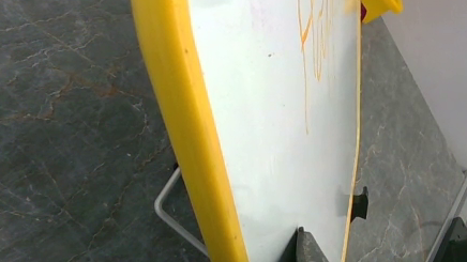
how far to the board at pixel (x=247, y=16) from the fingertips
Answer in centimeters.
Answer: 8.4 cm
